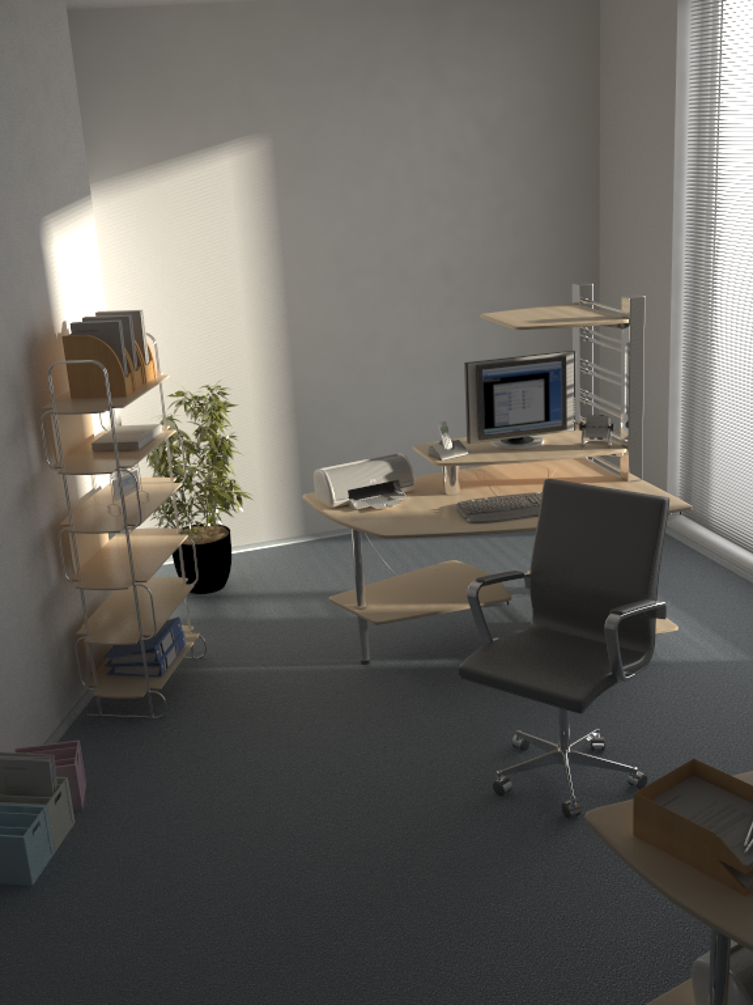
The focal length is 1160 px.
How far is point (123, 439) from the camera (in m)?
5.001
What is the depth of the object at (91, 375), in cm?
476.4
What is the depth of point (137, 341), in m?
4.984
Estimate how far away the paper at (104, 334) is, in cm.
477.7
